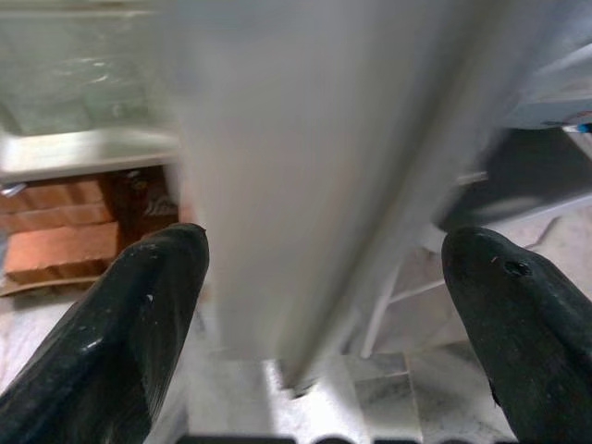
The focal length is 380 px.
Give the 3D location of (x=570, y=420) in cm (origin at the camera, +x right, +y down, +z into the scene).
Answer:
(4.5, 3.2, 6.1)

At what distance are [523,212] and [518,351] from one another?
0.549 metres

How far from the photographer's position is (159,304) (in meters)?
0.069

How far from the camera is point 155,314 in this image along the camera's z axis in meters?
0.067

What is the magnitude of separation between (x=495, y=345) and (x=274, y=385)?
2.416 ft

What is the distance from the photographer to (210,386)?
0.728 m

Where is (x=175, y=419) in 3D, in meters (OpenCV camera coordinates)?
(-0.224, 0.363, 0.689)

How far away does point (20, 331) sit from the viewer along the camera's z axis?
2.430ft

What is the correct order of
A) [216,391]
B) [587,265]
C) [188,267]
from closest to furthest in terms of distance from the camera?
[188,267], [216,391], [587,265]

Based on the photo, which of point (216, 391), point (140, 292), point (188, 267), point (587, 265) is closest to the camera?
point (140, 292)

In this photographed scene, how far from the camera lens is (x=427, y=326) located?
2.824ft

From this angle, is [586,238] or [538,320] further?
[586,238]

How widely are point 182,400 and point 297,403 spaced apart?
220mm

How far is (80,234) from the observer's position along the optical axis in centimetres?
79.6

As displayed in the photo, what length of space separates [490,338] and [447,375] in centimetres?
84.5

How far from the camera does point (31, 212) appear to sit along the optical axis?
2.451 feet

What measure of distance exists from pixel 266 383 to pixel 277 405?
0.045 m

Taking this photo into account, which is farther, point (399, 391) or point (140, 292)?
point (399, 391)

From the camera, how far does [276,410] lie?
72.1 centimetres

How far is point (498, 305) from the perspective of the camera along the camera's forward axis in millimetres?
76

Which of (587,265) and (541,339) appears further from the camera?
(587,265)

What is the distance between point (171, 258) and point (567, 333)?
0.072 m

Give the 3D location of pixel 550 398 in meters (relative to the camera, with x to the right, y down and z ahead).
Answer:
(0.043, 0.029, 0.062)
